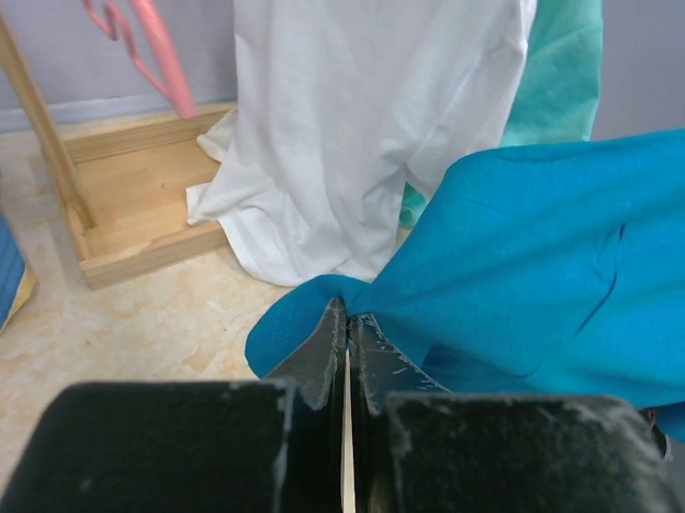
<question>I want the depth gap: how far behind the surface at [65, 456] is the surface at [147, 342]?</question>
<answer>49.9 centimetres</answer>
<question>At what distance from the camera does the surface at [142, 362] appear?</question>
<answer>51.6 centimetres</answer>
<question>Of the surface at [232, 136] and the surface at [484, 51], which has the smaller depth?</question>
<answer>The surface at [484, 51]</answer>
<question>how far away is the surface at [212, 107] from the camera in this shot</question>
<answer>71.8 centimetres</answer>
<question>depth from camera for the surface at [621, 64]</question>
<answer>76.1 centimetres</answer>
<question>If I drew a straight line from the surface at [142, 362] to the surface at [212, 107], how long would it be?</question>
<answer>44.0 centimetres</answer>
